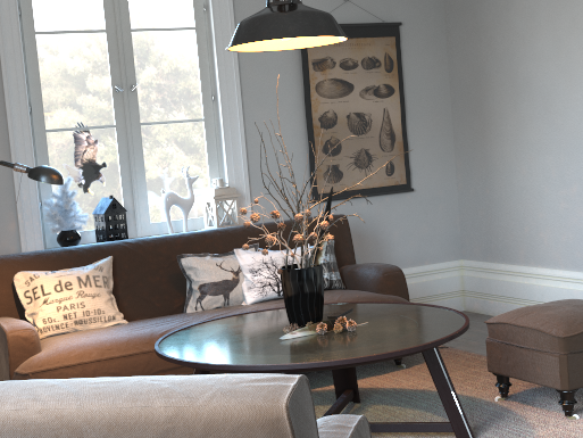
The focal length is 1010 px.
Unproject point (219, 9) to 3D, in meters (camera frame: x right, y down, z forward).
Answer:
(-0.44, -1.28, 6.20)

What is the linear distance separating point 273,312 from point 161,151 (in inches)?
70.2

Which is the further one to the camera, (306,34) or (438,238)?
(438,238)

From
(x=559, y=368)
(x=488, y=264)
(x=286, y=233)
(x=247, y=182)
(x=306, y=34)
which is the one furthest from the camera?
(x=488, y=264)

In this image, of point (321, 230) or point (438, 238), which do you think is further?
point (438, 238)

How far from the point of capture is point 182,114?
6.17 m

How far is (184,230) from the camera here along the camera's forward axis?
5982 mm

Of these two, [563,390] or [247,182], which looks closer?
[563,390]

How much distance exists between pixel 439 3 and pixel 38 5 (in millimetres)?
2738

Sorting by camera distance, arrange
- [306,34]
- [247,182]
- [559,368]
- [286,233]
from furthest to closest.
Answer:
1. [247,182]
2. [286,233]
3. [559,368]
4. [306,34]

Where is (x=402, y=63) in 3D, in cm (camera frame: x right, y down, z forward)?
(75, -105, 682)

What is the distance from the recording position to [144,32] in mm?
6055

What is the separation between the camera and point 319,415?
4591 mm

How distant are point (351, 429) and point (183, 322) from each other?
253 cm

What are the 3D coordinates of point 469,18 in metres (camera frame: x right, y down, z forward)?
(1.19, -1.33, 6.72)

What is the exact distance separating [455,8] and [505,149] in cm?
106

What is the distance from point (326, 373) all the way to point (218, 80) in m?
1.96

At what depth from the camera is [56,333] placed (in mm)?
4941

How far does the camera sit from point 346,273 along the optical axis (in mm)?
5784

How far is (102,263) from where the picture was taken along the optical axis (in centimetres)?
519

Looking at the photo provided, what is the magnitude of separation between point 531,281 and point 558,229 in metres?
0.42

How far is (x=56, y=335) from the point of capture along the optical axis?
497 centimetres

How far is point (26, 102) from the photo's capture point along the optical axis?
5.70 meters
